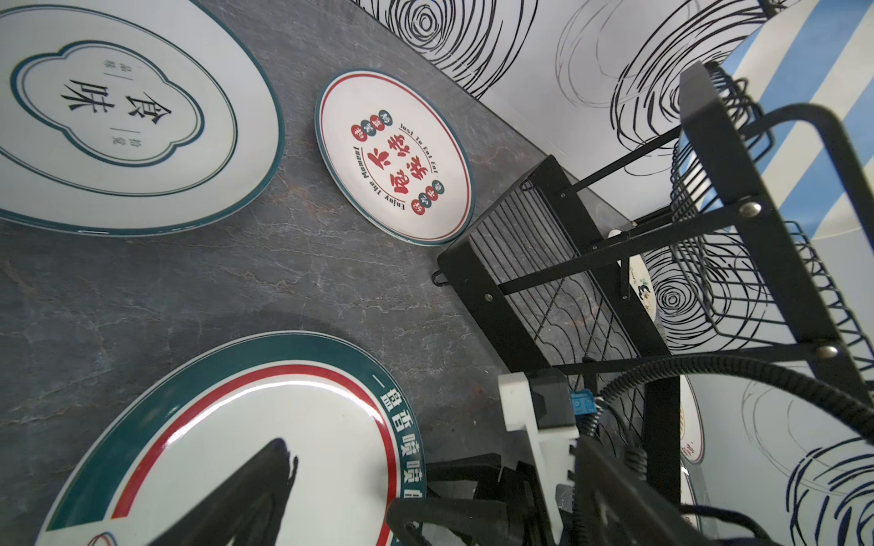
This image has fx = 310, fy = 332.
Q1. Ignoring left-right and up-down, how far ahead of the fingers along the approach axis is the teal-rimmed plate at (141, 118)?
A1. Around 18.0 centimetres forward.

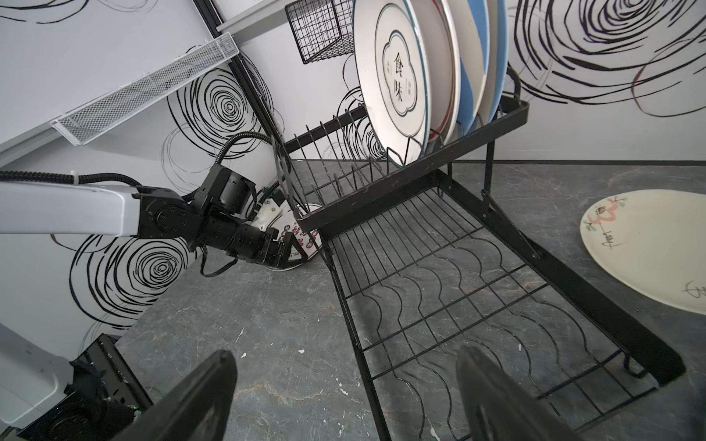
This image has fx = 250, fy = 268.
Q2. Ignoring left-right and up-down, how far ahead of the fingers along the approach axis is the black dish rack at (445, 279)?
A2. Around 24.8 centimetres forward.

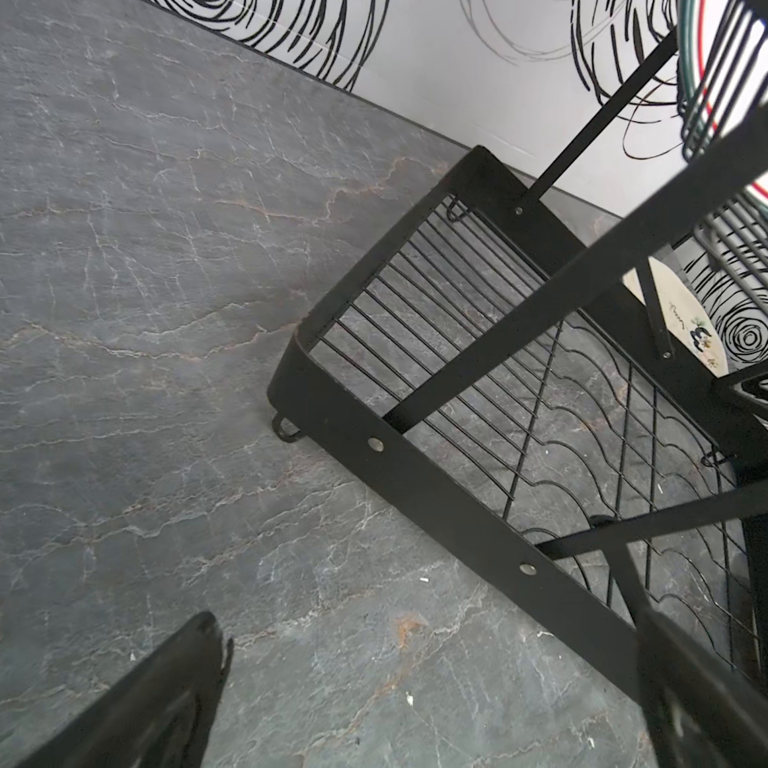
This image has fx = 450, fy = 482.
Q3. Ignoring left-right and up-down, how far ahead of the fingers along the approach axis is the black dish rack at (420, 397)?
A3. Around 9.8 centimetres forward.

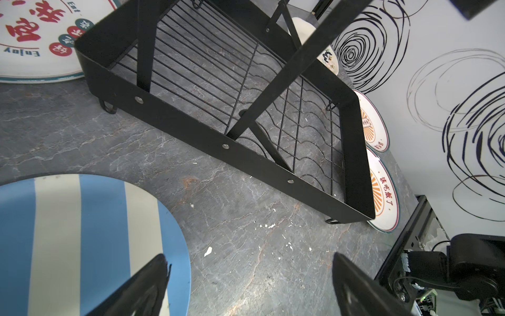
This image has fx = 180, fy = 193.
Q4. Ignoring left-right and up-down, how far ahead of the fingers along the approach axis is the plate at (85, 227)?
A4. Around 6.3 centimetres forward.

